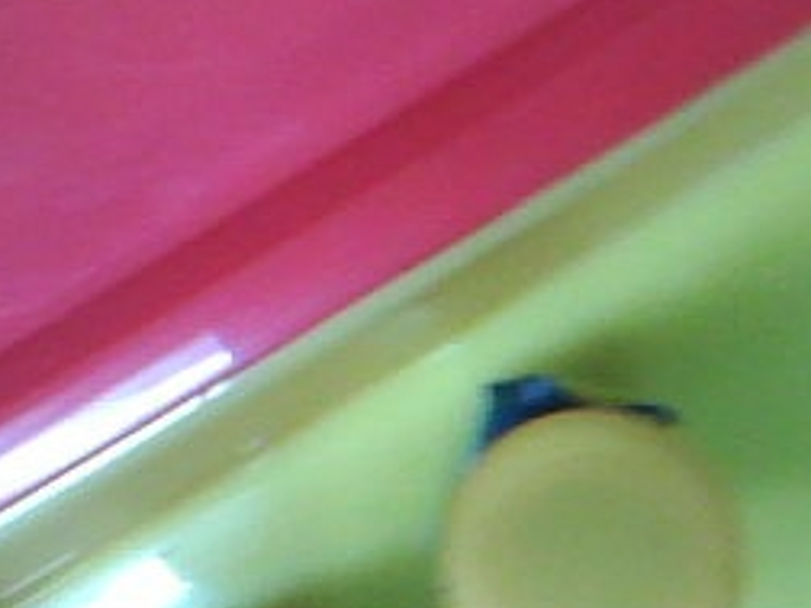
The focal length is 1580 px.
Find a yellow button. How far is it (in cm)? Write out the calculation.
Position in the image: (596, 538)
Opposite edges: (442, 556), (741, 556)
Size in the image = 741 - 442 = 299 px
True size: about 3.7 cm
Depth = focal length * true size / size in the image = 1580 * 3.7 / 299 = 19.6 cm
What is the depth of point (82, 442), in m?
0.242
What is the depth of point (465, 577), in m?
0.199
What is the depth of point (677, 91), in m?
0.236
